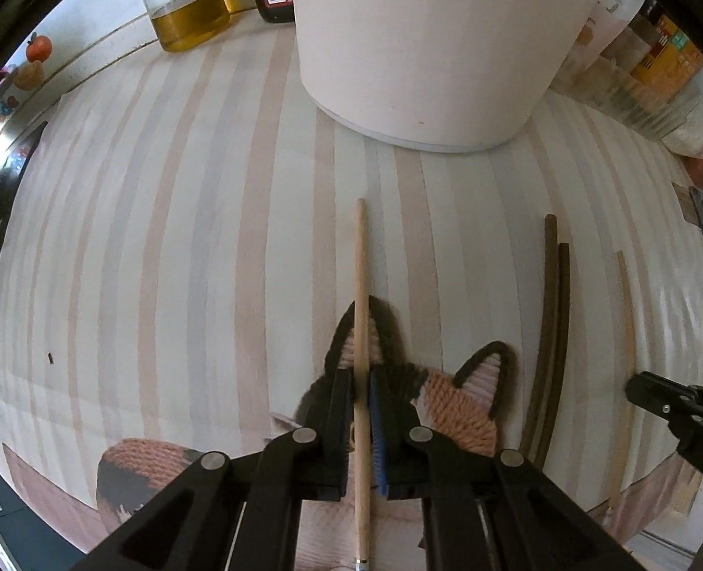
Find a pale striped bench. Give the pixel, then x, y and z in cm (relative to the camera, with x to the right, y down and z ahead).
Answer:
[162, 262], at (-9.9, -1.3, 13.0)

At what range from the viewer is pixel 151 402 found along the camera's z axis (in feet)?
0.378

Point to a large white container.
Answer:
(427, 60)

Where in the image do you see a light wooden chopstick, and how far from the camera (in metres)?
(361, 281), 0.126 metres

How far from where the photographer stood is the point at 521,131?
152 mm

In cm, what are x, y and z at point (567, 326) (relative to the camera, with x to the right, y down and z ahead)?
(11.5, 2.1, 12.5)

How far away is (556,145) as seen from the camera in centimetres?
15.1

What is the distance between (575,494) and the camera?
4.15 inches

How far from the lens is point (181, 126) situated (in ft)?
0.492

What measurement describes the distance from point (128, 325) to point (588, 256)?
0.265 meters

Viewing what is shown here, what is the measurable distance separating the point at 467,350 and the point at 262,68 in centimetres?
22.2

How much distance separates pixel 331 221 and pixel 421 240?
0.043m

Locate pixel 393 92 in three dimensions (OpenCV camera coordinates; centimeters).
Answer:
(1.9, -9.2, 11.7)

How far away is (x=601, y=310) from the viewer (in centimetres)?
12.8

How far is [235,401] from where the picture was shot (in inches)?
4.60

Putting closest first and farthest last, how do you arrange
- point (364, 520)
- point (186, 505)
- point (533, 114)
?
point (186, 505)
point (364, 520)
point (533, 114)

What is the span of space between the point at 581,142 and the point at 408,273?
0.187m

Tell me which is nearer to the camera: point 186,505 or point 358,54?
point 186,505

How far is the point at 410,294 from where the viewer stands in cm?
12.8

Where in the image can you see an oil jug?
(192,17)

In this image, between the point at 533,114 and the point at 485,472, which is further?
the point at 533,114
